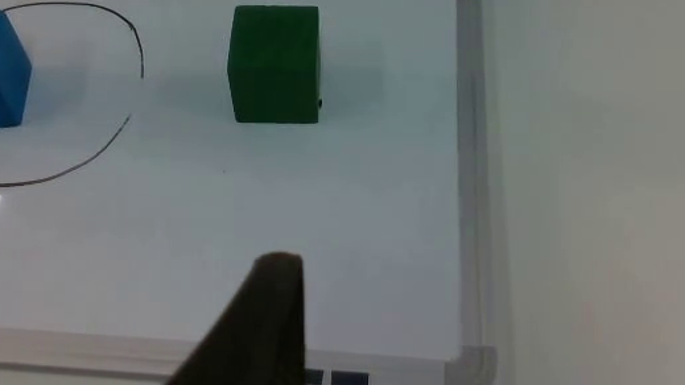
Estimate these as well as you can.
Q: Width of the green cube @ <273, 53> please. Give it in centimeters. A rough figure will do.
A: About 5 cm across.
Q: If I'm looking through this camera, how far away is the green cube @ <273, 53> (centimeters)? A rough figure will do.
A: 44 cm or so.
